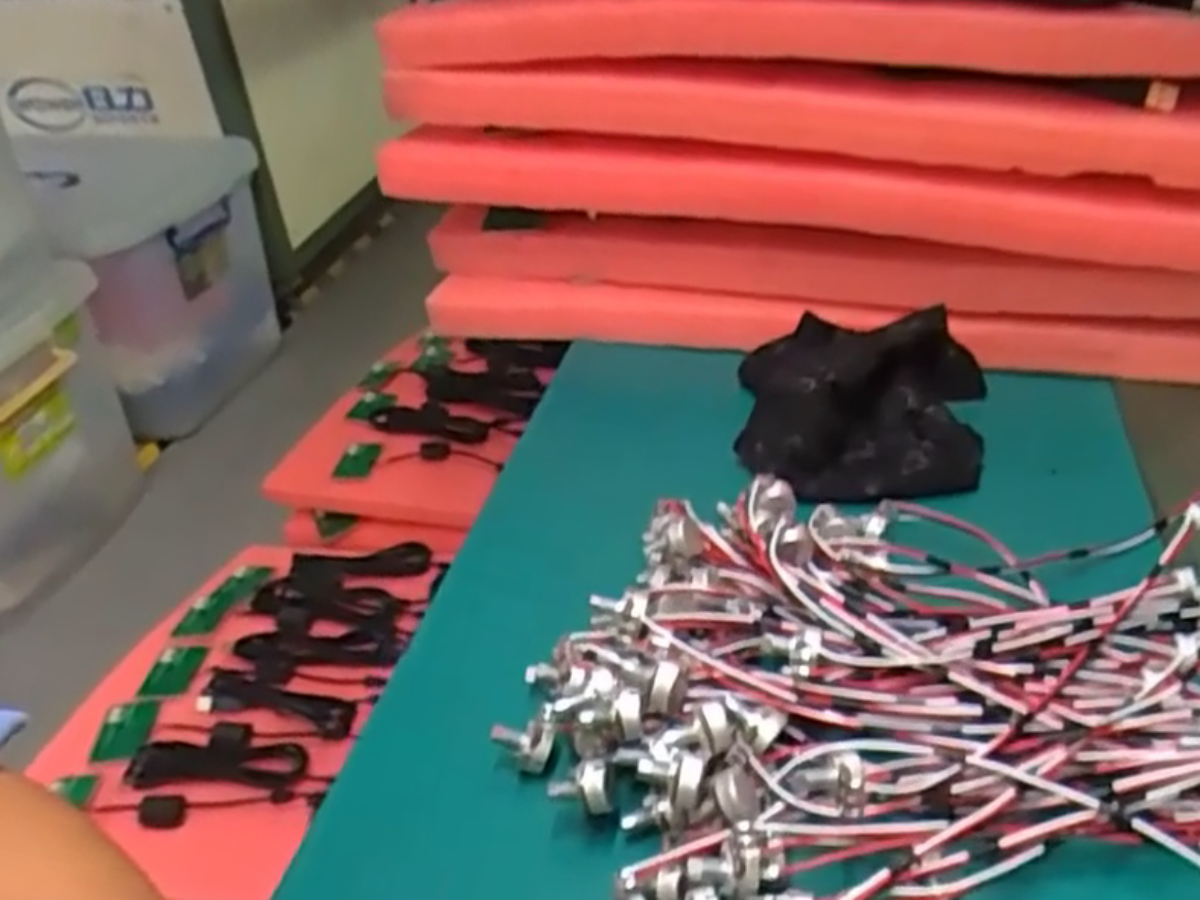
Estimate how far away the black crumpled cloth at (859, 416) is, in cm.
51.9
